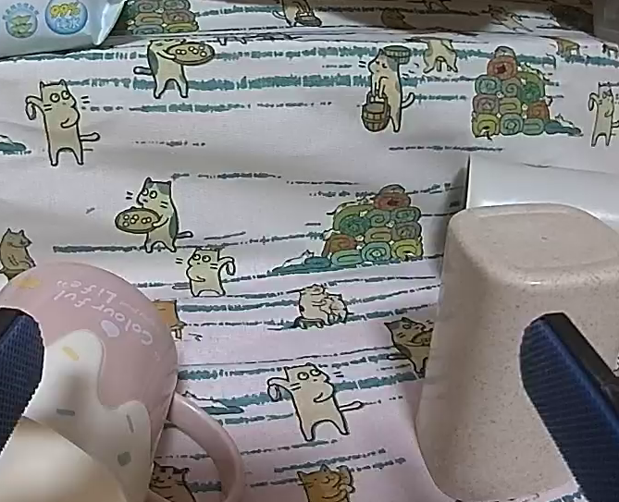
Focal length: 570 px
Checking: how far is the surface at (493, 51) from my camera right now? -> around 359 millimeters
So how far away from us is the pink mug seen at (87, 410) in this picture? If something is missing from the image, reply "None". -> around 156 millimeters
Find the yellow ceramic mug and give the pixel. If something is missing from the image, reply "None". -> None
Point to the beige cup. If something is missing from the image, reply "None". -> (484, 355)
